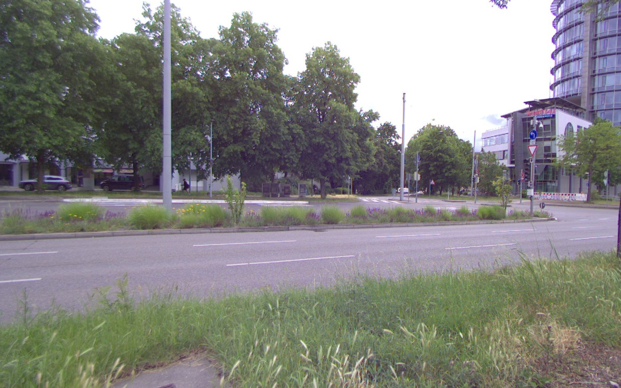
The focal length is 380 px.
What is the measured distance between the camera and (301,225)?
15130 mm

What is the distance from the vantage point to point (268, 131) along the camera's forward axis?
35.4 m

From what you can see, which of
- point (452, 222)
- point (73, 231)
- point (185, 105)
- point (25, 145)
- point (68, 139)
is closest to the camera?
point (73, 231)

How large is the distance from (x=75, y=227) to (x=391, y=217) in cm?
1249

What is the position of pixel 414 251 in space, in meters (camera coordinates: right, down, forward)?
(2.57, 1.37, 9.20)

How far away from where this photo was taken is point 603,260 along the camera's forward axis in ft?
18.6

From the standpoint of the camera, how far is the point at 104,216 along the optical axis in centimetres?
1327

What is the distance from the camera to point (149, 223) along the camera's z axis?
13.0 meters

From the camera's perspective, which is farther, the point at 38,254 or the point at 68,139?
the point at 68,139

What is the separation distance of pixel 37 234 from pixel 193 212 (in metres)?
4.62

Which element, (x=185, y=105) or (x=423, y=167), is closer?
(x=185, y=105)

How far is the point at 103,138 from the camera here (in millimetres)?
30209

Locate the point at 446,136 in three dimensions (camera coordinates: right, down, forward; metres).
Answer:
(23.11, -9.34, 62.80)

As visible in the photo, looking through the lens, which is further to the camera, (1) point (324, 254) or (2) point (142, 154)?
(2) point (142, 154)

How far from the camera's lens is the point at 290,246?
384 inches

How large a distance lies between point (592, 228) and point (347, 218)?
35.4 ft

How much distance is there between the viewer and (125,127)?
34405mm

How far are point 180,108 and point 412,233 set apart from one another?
2314 cm

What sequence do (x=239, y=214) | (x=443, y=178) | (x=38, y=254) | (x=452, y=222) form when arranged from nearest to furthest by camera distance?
(x=38, y=254) → (x=239, y=214) → (x=452, y=222) → (x=443, y=178)

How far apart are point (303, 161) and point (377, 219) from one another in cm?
1942

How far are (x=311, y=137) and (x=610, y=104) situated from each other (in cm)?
7213

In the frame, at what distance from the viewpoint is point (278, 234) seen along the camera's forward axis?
40.2 ft

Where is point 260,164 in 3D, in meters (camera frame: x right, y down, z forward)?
(-4.51, -2.61, 34.67)
